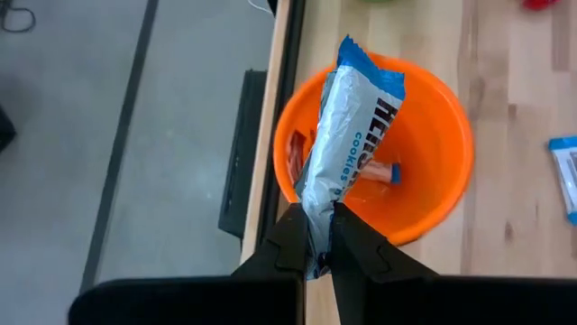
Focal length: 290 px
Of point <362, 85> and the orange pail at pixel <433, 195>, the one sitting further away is the orange pail at pixel <433, 195>.
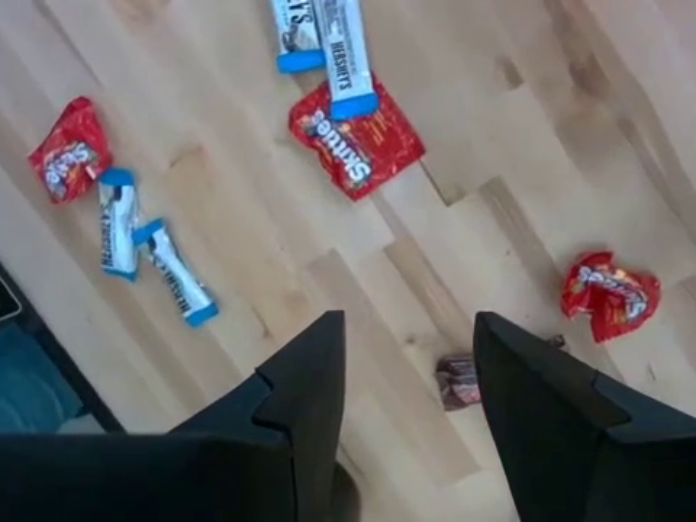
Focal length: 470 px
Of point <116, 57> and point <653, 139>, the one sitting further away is point <116, 57>.
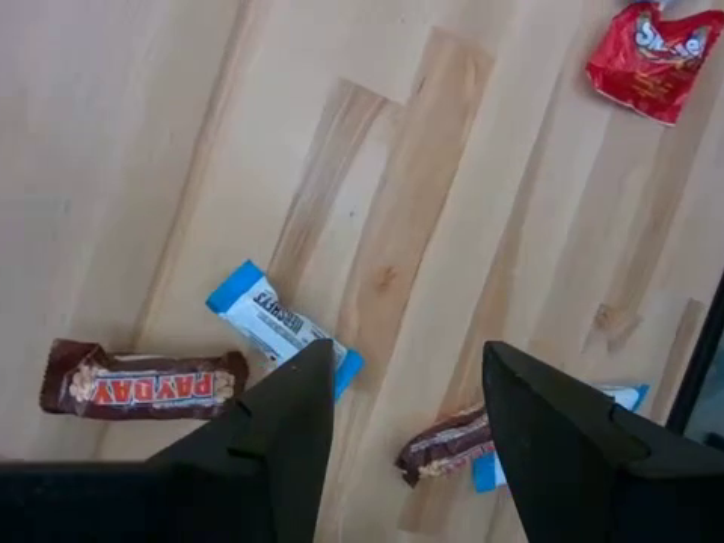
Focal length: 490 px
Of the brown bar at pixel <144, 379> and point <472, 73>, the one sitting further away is point <472, 73>.
